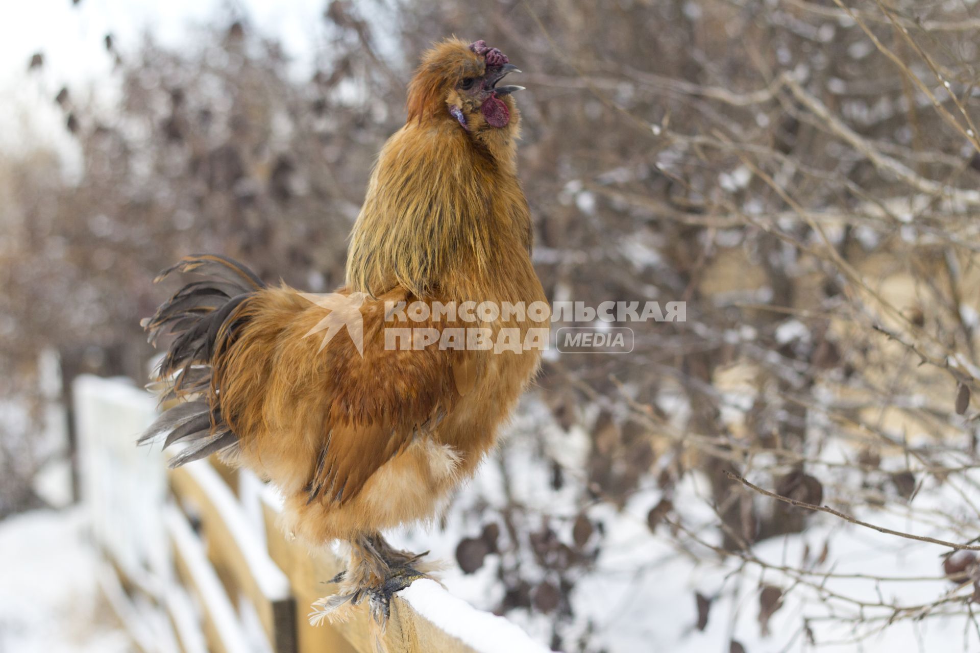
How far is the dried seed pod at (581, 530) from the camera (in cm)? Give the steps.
Edge pixels: (586, 514), (577, 547)
Real size ≈ 13.5 cm
Apparent size = √((586 − 577)² + (547 − 514)²) = 34 px
Focal length ≈ 730 px
Distance from the camera = focal length × real size / apparent size = 730 × 13.5 / 34 = 289.9 cm
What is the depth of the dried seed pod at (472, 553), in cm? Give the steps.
Edge pixels: (472, 537), (472, 573)
Real size ≈ 13.7 cm
Apparent size = 573 − 537 = 36 px
Distance from the camera = focal length × real size / apparent size = 730 × 13.7 / 36 = 277.8 cm
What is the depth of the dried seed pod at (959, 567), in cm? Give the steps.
Edge pixels: (942, 563), (979, 563)
Real size ≈ 10.6 cm
Apparent size = 979 − 942 = 37 px
Distance from the camera = focal length × real size / apparent size = 730 × 10.6 / 37 = 209.1 cm
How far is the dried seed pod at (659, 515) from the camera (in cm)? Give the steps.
Edge pixels: (670, 500), (648, 527)
Real size ≈ 12.3 cm
Apparent size = √((670 − 648)² + (527 − 500)²) = 35 px
Distance from the camera = focal length × real size / apparent size = 730 × 12.3 / 35 = 256.5 cm
